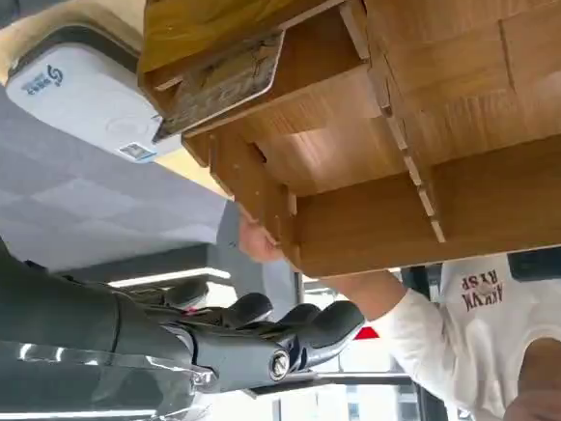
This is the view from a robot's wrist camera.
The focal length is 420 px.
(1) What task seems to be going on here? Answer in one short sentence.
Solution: A wooden compartmented box seems to be being held or handled near a robot hand.
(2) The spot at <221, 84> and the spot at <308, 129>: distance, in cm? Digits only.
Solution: 10.0
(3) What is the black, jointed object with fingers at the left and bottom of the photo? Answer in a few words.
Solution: A robot hand
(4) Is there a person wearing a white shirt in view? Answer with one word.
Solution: Yes
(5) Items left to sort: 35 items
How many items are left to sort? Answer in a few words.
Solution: 35 items
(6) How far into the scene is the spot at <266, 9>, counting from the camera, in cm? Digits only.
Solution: 19.3
